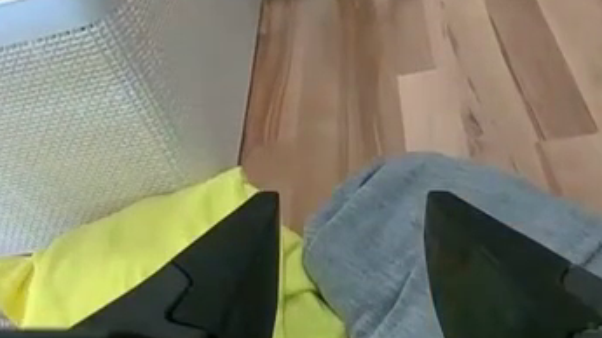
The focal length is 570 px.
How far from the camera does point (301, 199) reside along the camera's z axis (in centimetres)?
42.7

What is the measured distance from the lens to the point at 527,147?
1.301 ft

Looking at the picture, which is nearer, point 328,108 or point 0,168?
point 0,168

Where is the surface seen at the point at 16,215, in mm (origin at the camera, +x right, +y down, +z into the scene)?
(-197, 31, 396)

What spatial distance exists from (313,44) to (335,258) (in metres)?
0.29

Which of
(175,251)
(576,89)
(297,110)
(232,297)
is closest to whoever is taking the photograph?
(232,297)

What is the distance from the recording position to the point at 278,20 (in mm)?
611

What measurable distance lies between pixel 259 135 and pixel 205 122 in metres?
0.10

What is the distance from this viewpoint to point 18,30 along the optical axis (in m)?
0.28

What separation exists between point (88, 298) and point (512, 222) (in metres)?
0.24

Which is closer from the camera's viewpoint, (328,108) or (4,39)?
(4,39)

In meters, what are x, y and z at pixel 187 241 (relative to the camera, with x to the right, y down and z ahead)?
(-0.068, 0.043, 0.344)

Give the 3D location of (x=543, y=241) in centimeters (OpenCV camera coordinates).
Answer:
(12.3, 3.6, 28.8)

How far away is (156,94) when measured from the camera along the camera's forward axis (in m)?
0.33

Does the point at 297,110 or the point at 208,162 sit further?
the point at 297,110

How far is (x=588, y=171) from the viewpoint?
36.8 centimetres

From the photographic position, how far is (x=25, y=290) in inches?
13.88

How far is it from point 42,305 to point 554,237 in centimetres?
28.1

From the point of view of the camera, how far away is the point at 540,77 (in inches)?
17.29

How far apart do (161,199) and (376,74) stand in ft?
0.75

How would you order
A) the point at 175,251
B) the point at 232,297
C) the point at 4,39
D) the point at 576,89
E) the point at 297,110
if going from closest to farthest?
the point at 232,297
the point at 4,39
the point at 175,251
the point at 576,89
the point at 297,110

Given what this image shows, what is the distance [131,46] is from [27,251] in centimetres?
21.1

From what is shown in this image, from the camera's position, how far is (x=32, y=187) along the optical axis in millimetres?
376
